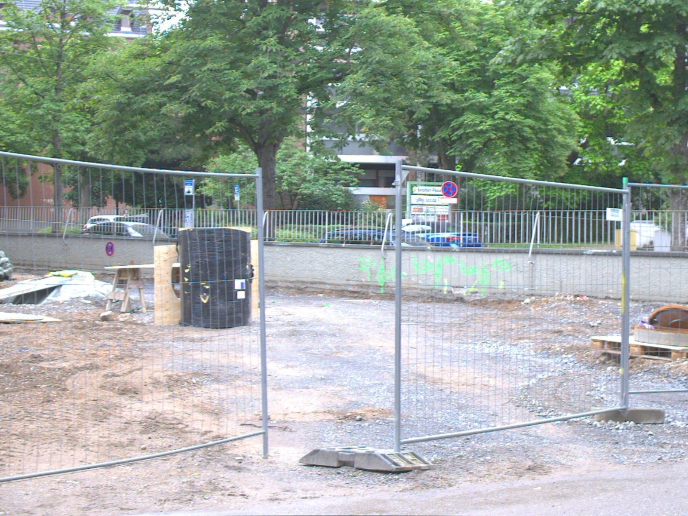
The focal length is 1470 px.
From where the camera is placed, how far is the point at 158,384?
13821 mm

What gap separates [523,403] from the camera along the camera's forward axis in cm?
1394

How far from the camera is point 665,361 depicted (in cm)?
1622

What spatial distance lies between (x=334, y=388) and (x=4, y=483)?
20.0 ft

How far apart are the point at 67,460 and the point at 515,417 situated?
15.2 feet

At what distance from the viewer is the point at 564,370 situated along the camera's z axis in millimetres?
16631

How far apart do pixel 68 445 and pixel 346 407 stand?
150 inches

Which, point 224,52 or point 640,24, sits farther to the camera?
point 224,52

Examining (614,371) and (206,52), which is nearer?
(614,371)

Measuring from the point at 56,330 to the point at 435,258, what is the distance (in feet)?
39.2

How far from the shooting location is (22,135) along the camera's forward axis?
4580 centimetres

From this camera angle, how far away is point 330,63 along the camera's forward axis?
3861 cm

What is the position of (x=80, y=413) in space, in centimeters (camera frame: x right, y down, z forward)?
(-212, 124, 1184)

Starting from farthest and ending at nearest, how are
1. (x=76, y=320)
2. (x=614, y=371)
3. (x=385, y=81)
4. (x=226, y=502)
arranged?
1. (x=385, y=81)
2. (x=76, y=320)
3. (x=614, y=371)
4. (x=226, y=502)

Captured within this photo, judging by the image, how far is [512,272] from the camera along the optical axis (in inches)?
1154

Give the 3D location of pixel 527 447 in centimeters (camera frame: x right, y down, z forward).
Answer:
(139, 142, 1113)

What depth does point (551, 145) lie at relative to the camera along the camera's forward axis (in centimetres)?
5551

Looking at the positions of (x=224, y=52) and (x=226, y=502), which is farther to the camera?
(x=224, y=52)

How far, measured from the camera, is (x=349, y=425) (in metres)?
12.2

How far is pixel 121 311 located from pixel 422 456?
42.7 feet

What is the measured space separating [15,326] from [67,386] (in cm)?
765

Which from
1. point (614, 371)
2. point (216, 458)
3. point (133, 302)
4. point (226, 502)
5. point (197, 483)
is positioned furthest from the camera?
point (133, 302)

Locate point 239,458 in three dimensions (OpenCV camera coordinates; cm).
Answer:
(-72, 138, 1018)
